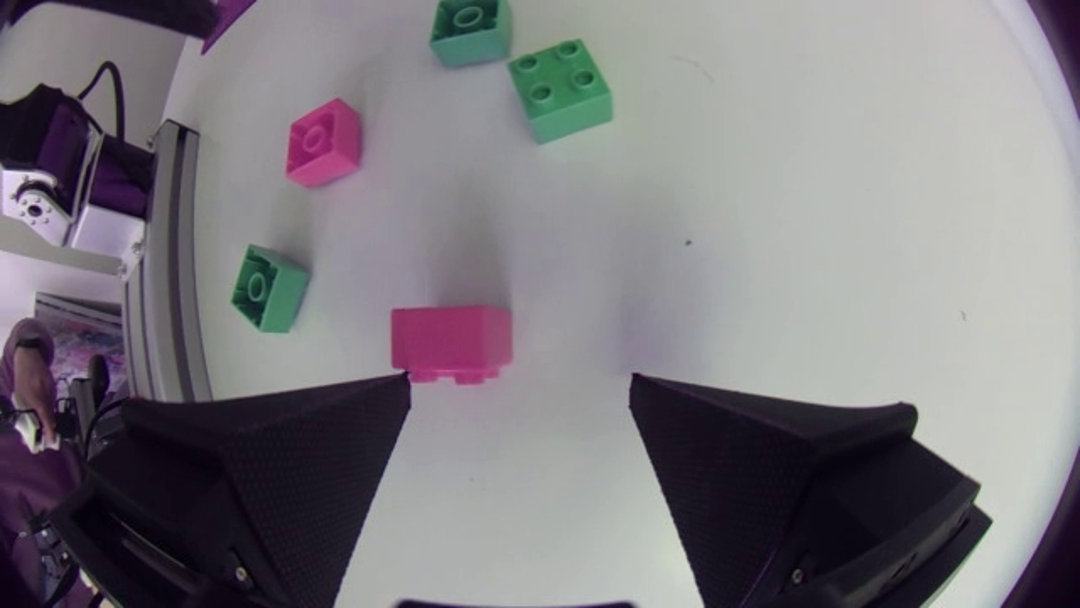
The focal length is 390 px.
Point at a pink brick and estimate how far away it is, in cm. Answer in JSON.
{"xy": [451, 343], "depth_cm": 10.7}
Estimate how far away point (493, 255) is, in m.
0.142
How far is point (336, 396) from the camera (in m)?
0.075
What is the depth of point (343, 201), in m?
0.163
